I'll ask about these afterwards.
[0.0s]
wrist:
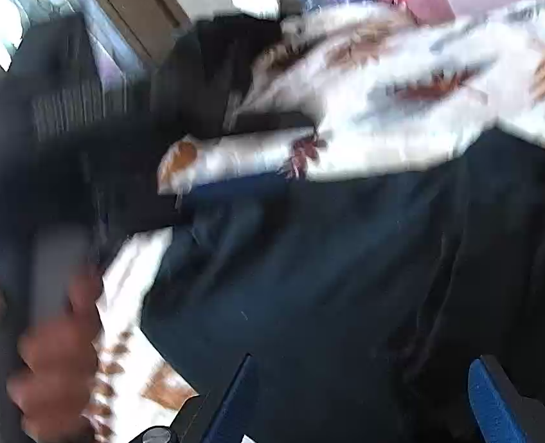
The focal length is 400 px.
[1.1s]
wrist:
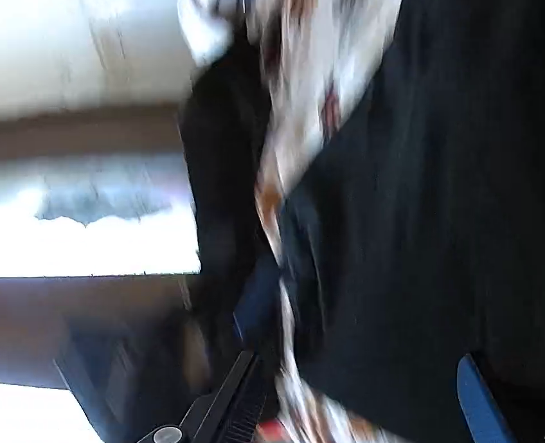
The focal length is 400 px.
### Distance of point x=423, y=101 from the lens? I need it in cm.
15cm

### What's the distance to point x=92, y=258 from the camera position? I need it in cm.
121cm

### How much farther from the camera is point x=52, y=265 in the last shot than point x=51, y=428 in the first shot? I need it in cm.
107cm

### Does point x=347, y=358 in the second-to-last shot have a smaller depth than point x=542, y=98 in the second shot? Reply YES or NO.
NO

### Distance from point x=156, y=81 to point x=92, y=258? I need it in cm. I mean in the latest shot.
65cm

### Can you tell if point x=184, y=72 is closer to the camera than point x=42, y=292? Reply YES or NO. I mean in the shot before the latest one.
NO

